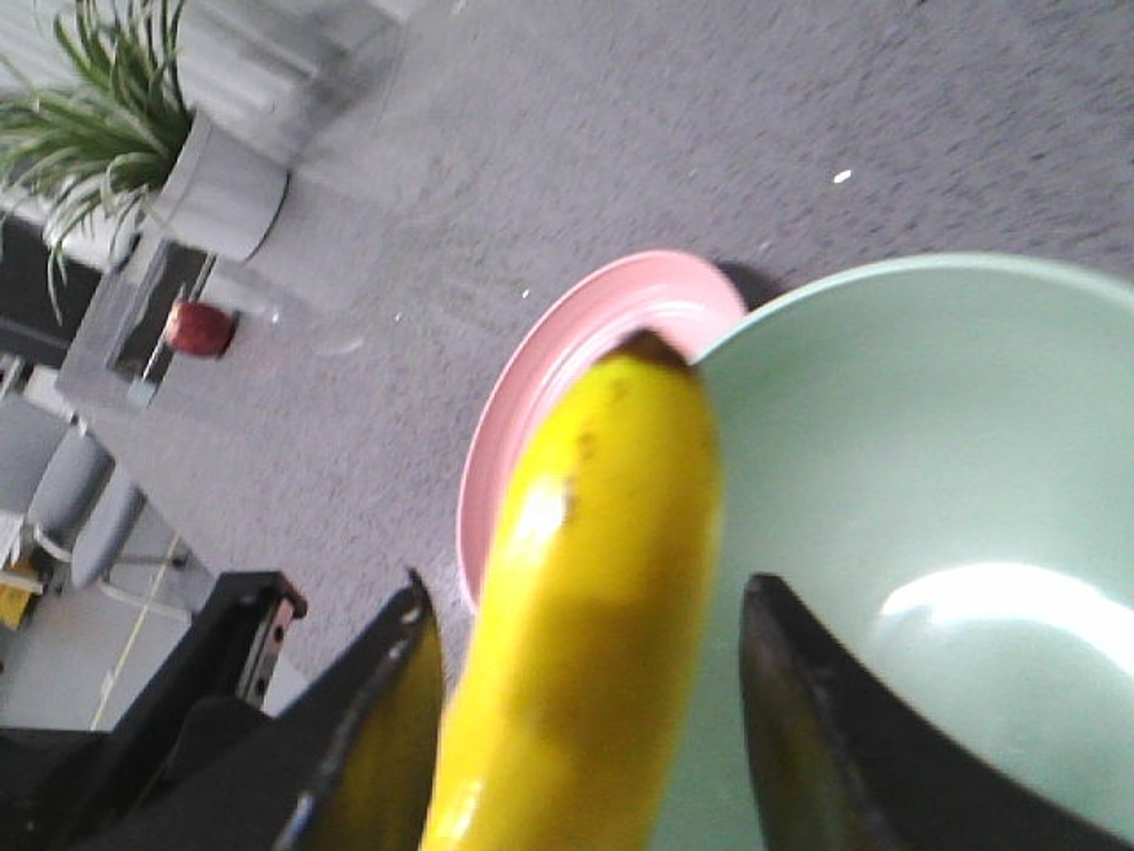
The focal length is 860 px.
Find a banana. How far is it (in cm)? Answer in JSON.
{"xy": [564, 713], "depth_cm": 10.7}
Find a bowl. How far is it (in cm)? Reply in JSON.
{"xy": [927, 412], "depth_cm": 22.9}
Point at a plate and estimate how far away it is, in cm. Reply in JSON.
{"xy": [675, 293], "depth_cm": 40.0}
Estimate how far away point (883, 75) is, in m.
0.38
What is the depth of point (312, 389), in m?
0.77
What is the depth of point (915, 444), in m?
0.24
